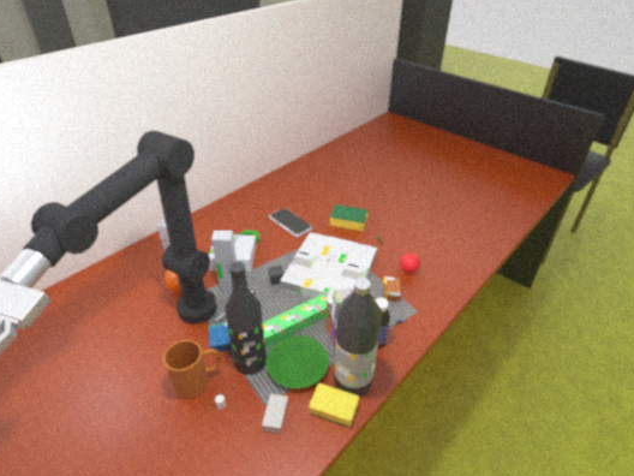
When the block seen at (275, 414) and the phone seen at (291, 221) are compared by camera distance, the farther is the phone.
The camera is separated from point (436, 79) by 195 centimetres.
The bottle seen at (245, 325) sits 93 centimetres from the camera.
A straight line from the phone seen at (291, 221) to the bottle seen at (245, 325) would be 60 centimetres long.
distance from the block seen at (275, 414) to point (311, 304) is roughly 30 centimetres
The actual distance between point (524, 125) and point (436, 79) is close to 42 centimetres.
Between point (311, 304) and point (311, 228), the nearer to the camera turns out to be point (311, 304).
